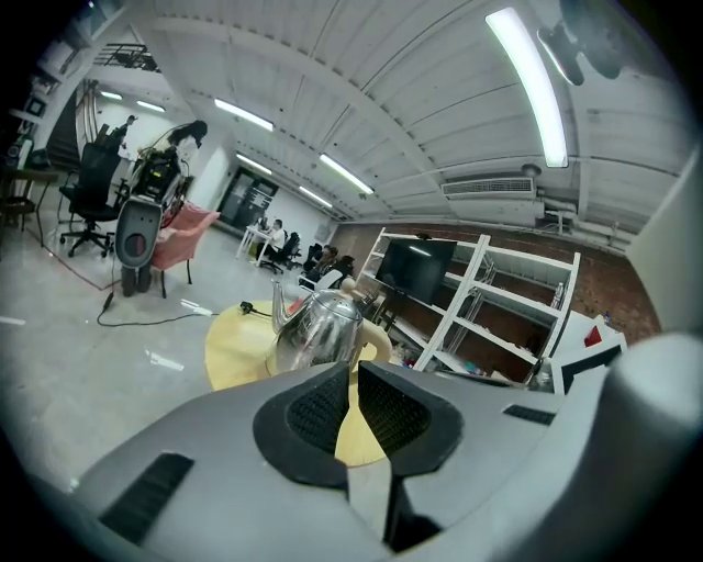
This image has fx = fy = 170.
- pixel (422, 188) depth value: 2.74 m
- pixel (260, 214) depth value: 4.73 m
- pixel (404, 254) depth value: 2.21 m
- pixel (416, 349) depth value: 2.29 m
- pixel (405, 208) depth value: 3.88 m
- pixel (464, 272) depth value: 2.23 m
